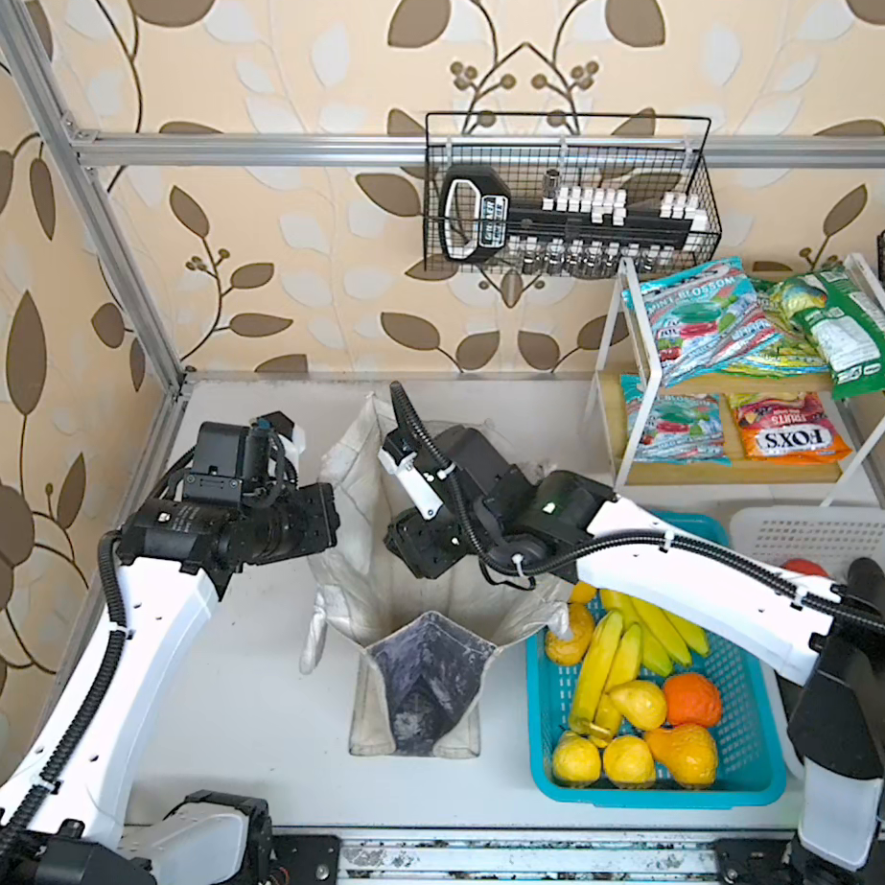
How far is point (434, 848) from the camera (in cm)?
78.1
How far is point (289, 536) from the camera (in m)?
0.663
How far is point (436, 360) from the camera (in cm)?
123.8
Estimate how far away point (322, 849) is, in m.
0.767
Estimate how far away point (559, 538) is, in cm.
54.8
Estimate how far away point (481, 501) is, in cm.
58.9
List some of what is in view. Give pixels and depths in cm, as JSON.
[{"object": "orange fruit", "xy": [687, 697], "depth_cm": 81.9}, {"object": "yellow pear", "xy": [688, 751], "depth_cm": 78.1}, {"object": "aluminium base rail", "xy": [324, 883], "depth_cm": 74.7}, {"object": "black tool set in basket", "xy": [565, 229], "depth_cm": 85.3}, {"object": "white wire shelf rack", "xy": [730, 378], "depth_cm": 76.6}, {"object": "red Fox's candy bag", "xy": [780, 430], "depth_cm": 91.3}]
